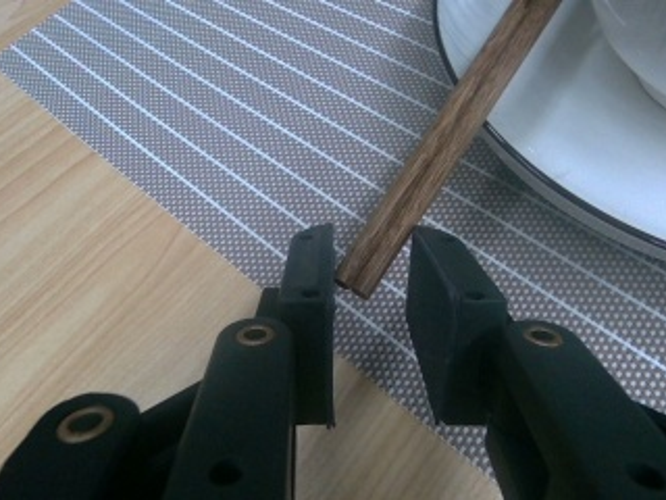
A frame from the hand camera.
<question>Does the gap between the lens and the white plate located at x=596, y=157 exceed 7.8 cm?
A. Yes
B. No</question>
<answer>A. Yes</answer>
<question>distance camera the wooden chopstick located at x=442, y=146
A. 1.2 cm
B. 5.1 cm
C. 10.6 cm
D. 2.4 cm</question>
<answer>C. 10.6 cm</answer>
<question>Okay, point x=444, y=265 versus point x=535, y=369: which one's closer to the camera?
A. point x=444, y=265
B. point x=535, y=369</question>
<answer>B. point x=535, y=369</answer>
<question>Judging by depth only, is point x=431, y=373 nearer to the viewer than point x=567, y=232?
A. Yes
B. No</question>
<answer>A. Yes</answer>
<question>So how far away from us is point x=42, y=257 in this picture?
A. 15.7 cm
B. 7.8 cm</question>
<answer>A. 15.7 cm</answer>
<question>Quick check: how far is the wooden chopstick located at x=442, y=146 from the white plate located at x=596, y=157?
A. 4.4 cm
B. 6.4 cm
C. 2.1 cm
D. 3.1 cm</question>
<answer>B. 6.4 cm</answer>
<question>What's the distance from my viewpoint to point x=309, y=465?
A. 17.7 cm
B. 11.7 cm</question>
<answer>B. 11.7 cm</answer>
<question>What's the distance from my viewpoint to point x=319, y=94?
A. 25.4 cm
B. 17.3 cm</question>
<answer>B. 17.3 cm</answer>
